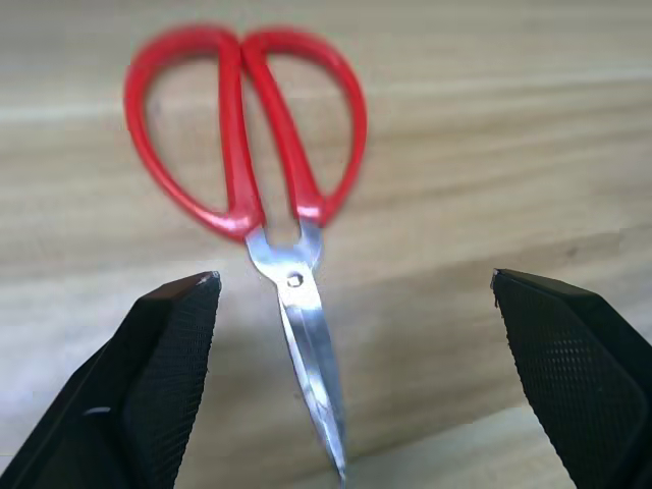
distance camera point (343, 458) Around 0.134 m.
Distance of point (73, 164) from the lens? Somewhere near 0.143 m.
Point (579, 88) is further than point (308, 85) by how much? Point (579, 88) sits 0.039 m further back.
